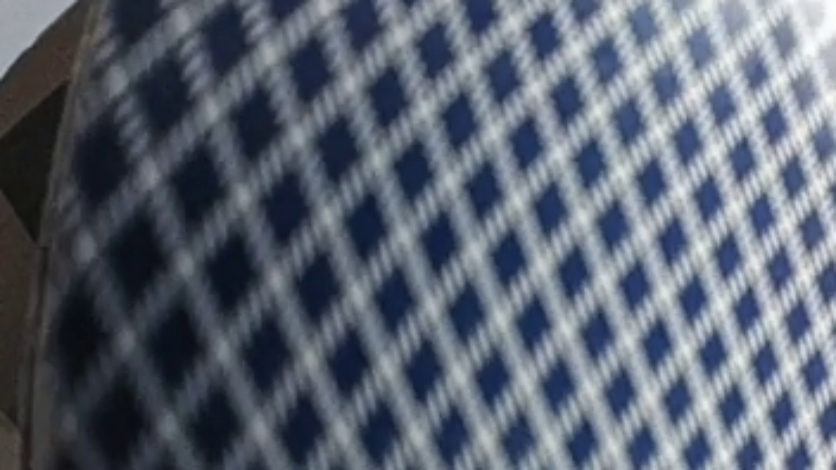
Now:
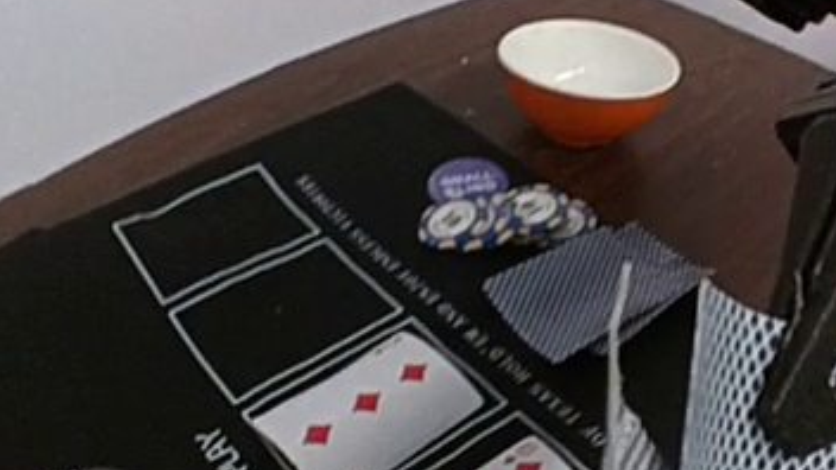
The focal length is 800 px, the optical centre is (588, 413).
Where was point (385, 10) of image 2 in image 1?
out of view
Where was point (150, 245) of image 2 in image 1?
hidden
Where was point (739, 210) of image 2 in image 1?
out of view
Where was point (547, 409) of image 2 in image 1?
hidden
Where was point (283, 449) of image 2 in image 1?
hidden
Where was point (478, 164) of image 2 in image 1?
out of view
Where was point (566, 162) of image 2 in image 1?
out of view
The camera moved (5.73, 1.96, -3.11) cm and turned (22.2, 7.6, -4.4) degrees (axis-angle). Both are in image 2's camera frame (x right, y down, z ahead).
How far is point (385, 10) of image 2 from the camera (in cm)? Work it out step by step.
Same point in image 1: out of view, so can't triangulate
Depth by eye ≈ 60.4 cm
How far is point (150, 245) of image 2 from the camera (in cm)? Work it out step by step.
Same point in image 1: hidden, so can't triangulate
Depth by eye ≈ 37.6 cm
